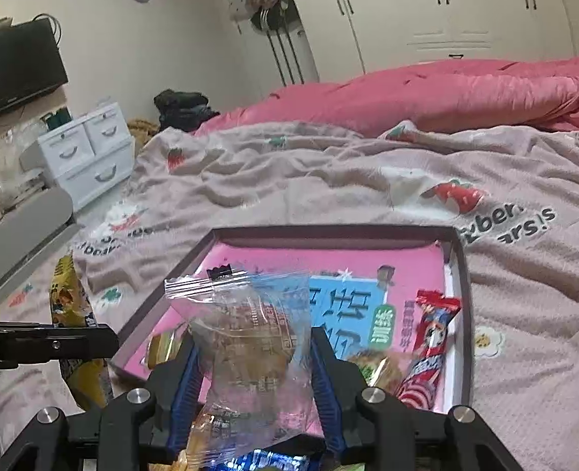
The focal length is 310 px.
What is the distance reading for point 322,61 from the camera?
91.95 inches

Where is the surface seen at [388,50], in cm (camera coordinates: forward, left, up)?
(209.7, -82.4, 148.0)

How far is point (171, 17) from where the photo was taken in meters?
2.116

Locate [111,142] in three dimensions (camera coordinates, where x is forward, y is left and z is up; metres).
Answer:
(1.402, 0.921, 0.512)

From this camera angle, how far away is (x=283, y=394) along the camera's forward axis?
9.4cm

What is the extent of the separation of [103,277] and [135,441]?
42.5cm

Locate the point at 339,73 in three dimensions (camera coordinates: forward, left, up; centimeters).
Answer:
(235.8, -44.9, 135.8)

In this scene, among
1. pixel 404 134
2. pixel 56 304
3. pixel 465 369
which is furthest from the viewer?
pixel 404 134

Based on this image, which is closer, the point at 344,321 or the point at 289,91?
the point at 344,321

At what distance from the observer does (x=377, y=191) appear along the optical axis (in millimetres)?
423

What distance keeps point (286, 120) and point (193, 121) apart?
155.7 centimetres

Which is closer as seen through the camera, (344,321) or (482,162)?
(344,321)

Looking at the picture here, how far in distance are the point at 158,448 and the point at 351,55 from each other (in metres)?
2.715

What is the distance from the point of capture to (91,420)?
0.060m

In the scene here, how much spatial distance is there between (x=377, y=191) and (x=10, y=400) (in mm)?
568

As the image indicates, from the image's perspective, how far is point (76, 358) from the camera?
135mm

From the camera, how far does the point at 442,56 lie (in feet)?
6.433

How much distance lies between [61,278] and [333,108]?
67.6 cm

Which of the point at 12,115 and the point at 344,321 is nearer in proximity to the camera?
the point at 344,321

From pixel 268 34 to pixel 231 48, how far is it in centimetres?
43.3

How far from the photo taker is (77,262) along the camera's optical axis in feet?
1.406

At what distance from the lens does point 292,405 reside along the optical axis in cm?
9.4

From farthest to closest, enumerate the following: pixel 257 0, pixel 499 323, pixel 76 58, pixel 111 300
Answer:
pixel 257 0, pixel 76 58, pixel 111 300, pixel 499 323
